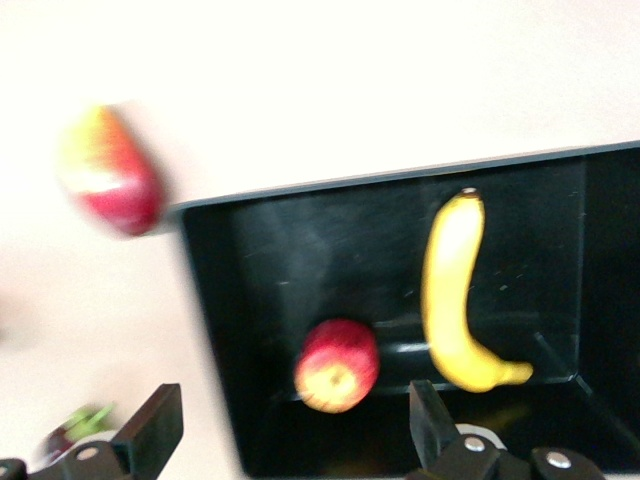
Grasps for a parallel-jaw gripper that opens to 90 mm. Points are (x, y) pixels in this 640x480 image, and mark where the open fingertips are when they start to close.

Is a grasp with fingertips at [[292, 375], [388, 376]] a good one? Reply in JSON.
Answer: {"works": true}

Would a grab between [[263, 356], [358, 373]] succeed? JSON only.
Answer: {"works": false, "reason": "finger_hits_object"}

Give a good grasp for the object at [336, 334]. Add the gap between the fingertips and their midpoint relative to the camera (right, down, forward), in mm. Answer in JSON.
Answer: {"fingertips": [[290, 354], [387, 366]], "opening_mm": 90, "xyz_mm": [14, 107, 356]}

